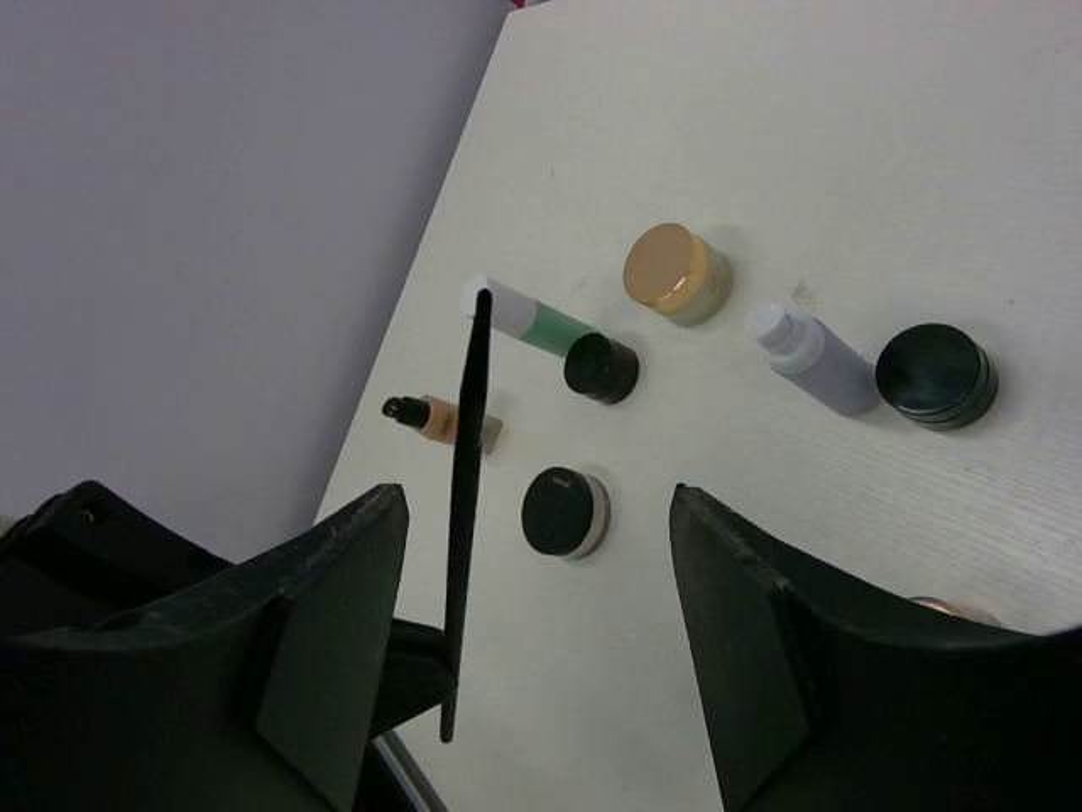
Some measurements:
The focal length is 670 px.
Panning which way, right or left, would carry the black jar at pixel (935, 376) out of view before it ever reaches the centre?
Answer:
Left
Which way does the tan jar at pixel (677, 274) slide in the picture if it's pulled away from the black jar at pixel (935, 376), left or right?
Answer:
Left
